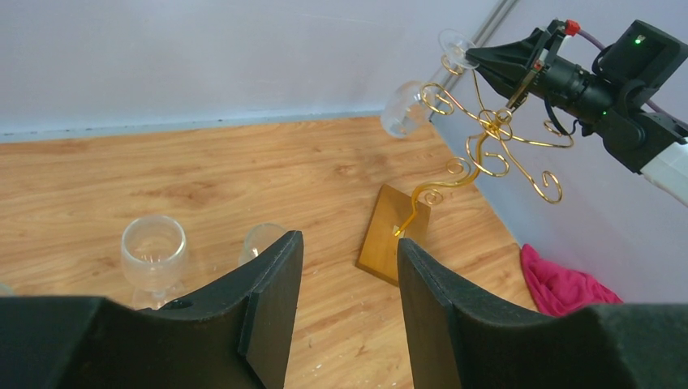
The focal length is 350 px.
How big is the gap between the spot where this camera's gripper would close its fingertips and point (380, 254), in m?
0.52

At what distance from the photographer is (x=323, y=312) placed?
1.872ft

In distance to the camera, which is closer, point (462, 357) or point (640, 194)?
point (462, 357)

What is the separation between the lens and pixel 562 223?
824mm

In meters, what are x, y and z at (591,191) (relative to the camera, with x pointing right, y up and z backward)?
(0.528, 0.014, -0.759)

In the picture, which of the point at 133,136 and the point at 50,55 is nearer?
the point at 50,55

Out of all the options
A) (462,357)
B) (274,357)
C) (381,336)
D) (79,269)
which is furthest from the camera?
(381,336)

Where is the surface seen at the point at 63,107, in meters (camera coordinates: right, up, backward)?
(-0.463, 0.147, -0.559)

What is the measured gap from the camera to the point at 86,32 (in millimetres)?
486

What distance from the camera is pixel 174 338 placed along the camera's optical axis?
4.7 cm

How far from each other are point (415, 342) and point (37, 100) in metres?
0.69

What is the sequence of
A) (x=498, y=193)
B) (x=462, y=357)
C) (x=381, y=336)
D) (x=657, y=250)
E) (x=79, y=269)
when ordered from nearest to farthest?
(x=462, y=357) → (x=79, y=269) → (x=381, y=336) → (x=657, y=250) → (x=498, y=193)

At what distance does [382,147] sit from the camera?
86.5 cm

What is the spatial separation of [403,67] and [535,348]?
90.5 cm

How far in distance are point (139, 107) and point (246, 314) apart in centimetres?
68.0

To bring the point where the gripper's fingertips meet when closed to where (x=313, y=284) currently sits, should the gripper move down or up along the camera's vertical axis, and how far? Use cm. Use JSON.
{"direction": "down", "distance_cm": 12.7}

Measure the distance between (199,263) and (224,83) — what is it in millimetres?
345

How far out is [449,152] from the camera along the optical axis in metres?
0.96

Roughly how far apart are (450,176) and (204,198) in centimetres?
59.5

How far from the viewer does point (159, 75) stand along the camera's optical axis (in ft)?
1.94

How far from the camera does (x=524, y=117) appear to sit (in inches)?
33.53

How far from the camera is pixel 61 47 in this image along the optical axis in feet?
1.60

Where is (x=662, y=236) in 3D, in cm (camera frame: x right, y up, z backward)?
(60.7, -7.4, -67.2)

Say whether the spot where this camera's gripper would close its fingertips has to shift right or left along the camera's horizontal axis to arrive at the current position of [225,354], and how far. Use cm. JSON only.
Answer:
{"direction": "left", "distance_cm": 2.1}

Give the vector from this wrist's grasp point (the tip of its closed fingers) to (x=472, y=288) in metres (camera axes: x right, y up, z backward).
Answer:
(0.032, -0.005, 0.060)

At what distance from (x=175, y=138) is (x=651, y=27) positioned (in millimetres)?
721

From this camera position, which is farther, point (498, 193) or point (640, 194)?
point (498, 193)
